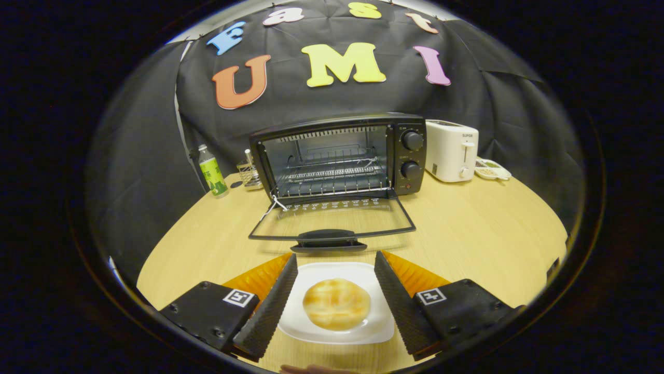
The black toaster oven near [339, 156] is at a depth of 0.506 meters.
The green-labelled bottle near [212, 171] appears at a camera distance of 0.439 meters.
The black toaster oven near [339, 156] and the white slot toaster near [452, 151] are 0.324 meters apart.
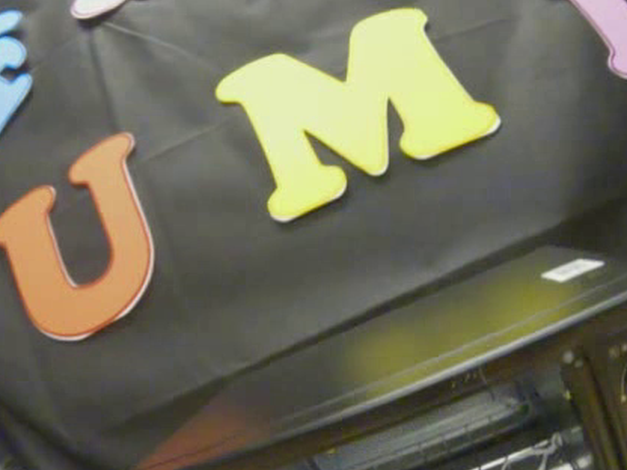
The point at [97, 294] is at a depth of 0.699 meters.
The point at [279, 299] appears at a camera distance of 0.638 meters.
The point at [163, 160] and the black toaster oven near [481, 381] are 0.656 meters apart.
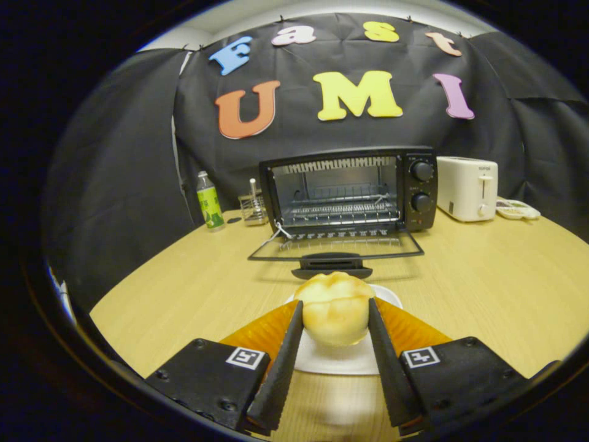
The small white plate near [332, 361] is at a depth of 0.136 meters.
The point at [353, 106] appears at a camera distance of 0.651 meters.
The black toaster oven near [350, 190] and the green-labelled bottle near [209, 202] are 0.421 meters apart.
